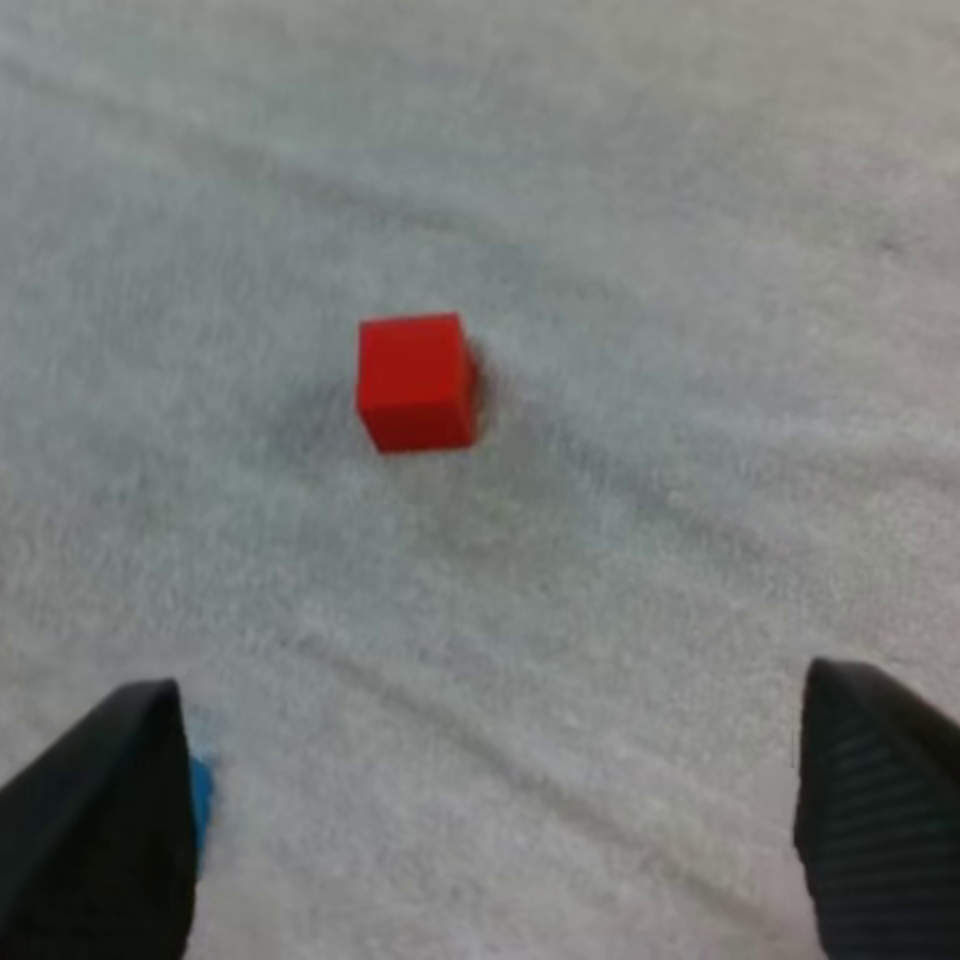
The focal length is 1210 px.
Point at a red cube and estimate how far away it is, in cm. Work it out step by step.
Pixel: (417, 361)
Edge pixels: (410, 316), (419, 448)
Size in the image = √((419 − 410)² + (448 − 316)²) = 132 px
Real size ≈ 5.1 cm
Distance = focal length × real size / size in the image = 1210 × 5.1 / 132 = 46.8 cm
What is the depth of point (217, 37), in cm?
61.6
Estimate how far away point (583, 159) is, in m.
0.540
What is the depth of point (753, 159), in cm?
52.4
